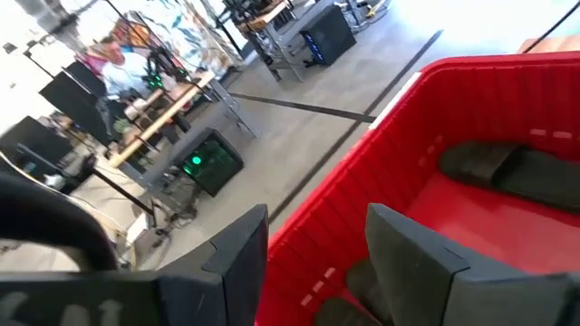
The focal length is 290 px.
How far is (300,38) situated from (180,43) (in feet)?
6.689

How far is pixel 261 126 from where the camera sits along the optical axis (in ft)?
11.099

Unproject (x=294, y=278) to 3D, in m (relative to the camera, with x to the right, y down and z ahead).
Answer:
(0.004, 0.189, 0.491)

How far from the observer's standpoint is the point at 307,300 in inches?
20.40

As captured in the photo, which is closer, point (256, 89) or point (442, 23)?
point (442, 23)

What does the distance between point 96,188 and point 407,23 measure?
12.523 ft

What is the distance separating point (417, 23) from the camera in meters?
2.944

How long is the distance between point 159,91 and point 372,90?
6.868 feet

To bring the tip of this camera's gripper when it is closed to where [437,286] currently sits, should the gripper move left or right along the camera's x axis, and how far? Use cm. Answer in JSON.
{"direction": "right", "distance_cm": 2.1}

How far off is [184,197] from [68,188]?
1.002 m

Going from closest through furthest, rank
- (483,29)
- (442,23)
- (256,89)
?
(483,29)
(442,23)
(256,89)

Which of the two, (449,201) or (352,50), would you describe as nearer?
(449,201)

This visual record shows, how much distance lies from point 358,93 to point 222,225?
1.671 m

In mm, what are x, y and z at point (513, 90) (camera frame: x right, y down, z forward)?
(357, -123, 468)

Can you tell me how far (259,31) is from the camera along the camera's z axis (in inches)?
136.59

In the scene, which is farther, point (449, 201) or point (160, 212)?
point (160, 212)

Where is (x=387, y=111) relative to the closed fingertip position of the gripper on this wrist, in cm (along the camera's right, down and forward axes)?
(16.1, -11.6, 41.6)

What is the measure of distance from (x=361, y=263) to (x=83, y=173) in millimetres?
2910

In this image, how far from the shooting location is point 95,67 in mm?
3050

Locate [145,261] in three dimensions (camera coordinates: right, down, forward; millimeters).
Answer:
(-1389, 903, 2764)

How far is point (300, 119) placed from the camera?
116.81 inches

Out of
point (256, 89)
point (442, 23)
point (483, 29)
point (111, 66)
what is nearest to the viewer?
point (483, 29)

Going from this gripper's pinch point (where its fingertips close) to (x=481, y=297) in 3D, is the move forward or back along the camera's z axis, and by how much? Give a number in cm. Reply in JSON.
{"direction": "back", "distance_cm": 5.9}

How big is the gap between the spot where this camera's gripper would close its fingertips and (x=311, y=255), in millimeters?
412

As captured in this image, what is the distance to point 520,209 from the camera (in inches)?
18.87

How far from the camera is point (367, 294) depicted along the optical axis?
1.567 ft

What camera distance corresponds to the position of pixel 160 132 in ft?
9.269
